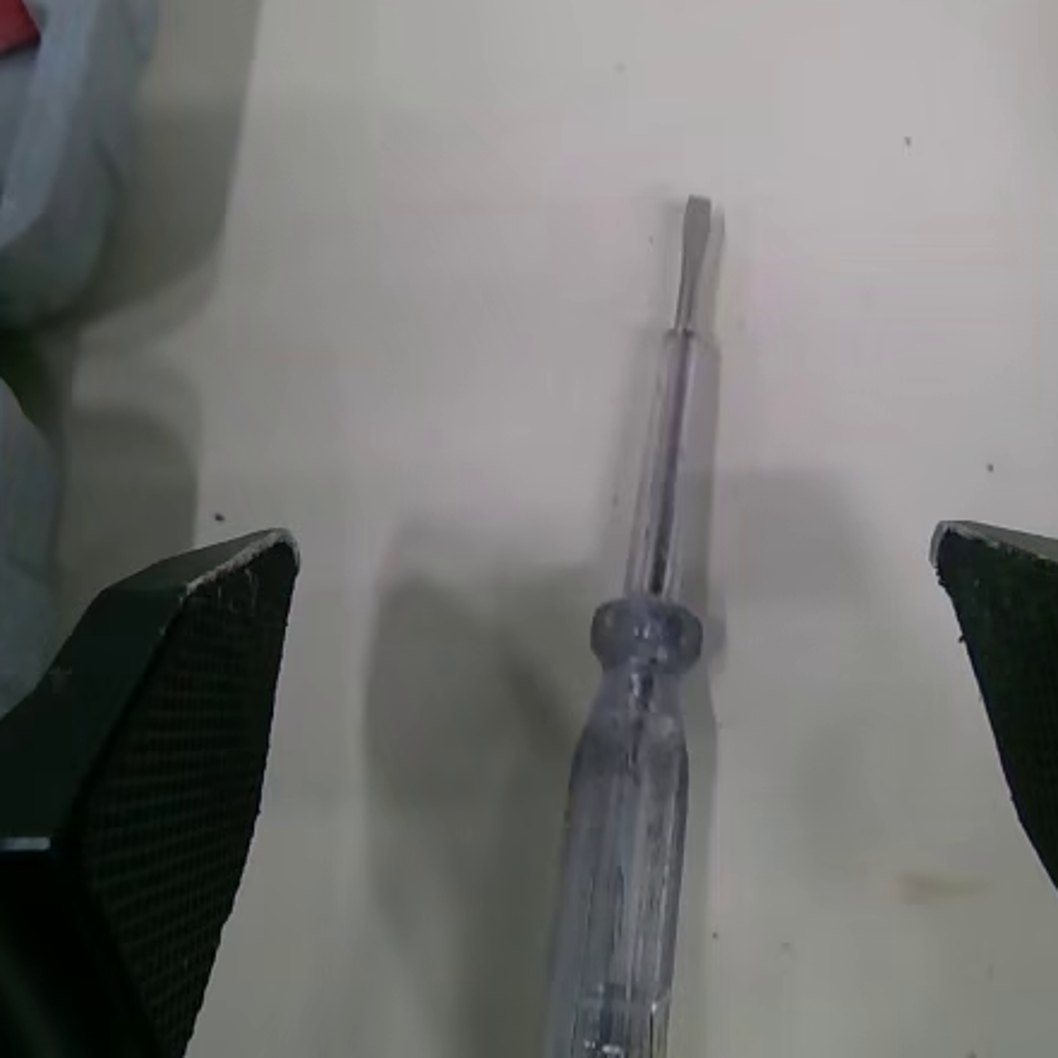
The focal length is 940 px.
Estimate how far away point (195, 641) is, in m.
0.074
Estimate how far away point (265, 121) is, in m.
0.139
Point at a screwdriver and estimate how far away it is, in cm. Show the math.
Position in the image: (624, 812)
Edges: (591, 624), (701, 634)
Apparent size = sqrt((701 - 591)^2 + (634 - 624)^2) = 110 px
Physical size: about 1.3 cm
Distance = focal length * physical size / apparent size = 940 * 1.3 / 110 = 11.1 cm
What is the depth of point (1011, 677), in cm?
8.5
